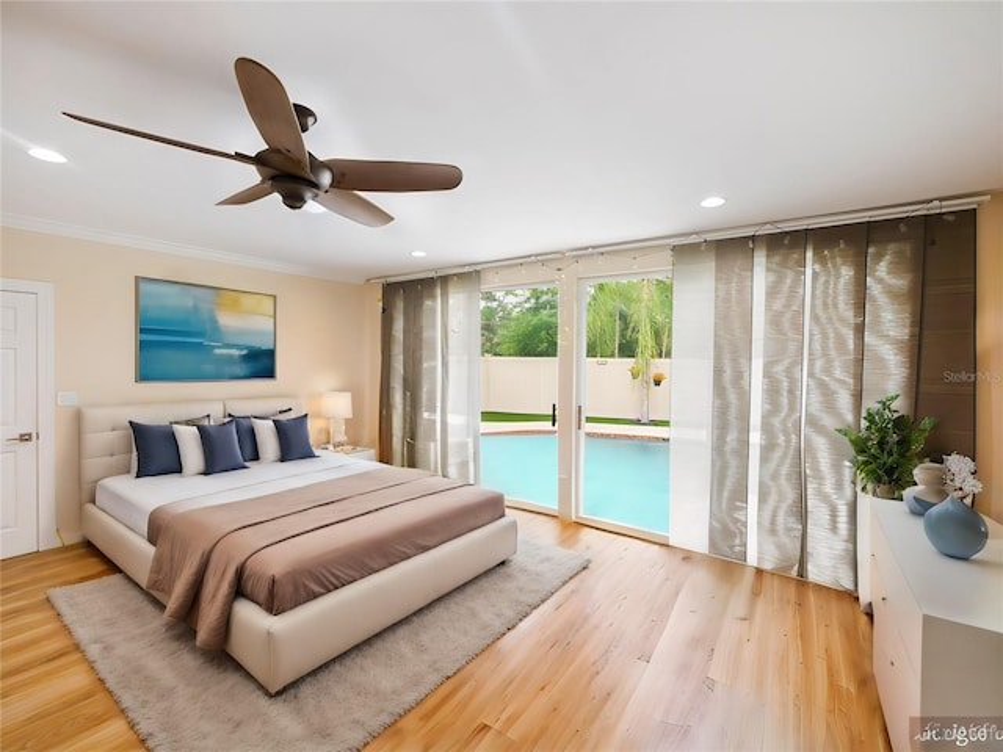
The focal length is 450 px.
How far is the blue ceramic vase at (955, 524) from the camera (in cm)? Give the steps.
Edges: (936, 504), (977, 554)
Real span ≈ 24.7 cm
Span in the image = √((977 − 936)² + (554 − 504)²) = 65 px
Distance = focal length × real span ÷ span in the image = 450 × 24.7 ÷ 65 = 171.0 cm
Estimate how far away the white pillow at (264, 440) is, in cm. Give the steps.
Edges: (262, 418), (270, 462)
Real span ≈ 40.5 cm
Span in the image = √((270 − 262)² + (462 − 418)²) = 45 px
Distance = focal length × real span ÷ span in the image = 450 × 40.5 ÷ 45 = 405.0 cm
